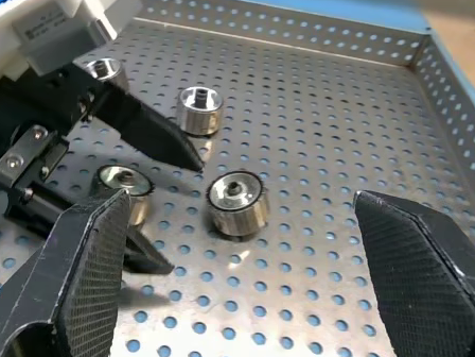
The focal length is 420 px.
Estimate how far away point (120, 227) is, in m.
0.097
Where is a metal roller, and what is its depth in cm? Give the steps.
Pixel: (236, 197)
Opposite edges: (232, 173), (245, 235)
Apparent size = sqrt((245 - 232)**2 + (235 - 173)**2) = 63 px
Real size ~ 3.9 cm
Distance = focal length * real size / apparent size = 420 * 3.9 / 63 = 26.0 cm
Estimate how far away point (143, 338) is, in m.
0.202
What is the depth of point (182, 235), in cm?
25.0
